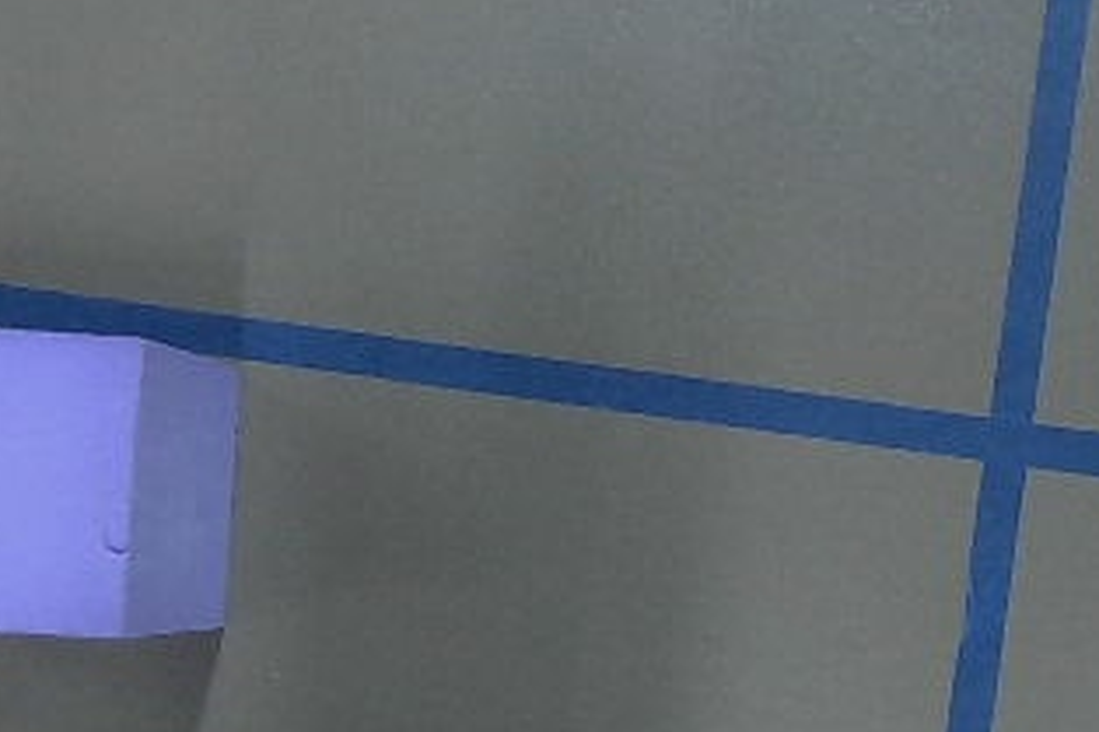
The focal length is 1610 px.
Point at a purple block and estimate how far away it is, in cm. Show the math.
Location: (36, 481)
Opposite edges: (23, 630), (44, 333)
Span in the image = √((44 - 23)² + (630 - 333)²) = 298 px
Real span ≈ 5.9 cm
Distance = focal length · real span / span in the image = 1610 · 5.9 / 298 = 31.9 cm
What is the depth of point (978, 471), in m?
0.38
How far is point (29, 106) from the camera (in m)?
0.39
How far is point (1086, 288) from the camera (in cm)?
37.8
